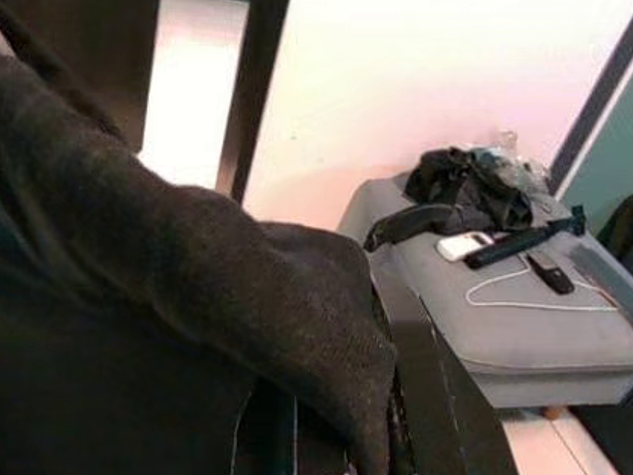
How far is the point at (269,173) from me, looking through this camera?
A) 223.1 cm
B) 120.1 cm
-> B) 120.1 cm
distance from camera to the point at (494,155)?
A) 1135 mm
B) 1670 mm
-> A) 1135 mm
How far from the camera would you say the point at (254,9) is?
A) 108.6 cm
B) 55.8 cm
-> A) 108.6 cm
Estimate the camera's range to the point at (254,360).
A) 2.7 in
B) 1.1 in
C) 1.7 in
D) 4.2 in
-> A) 2.7 in
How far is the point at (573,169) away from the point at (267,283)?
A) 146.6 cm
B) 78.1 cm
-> A) 146.6 cm
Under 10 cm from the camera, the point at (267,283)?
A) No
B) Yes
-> B) Yes
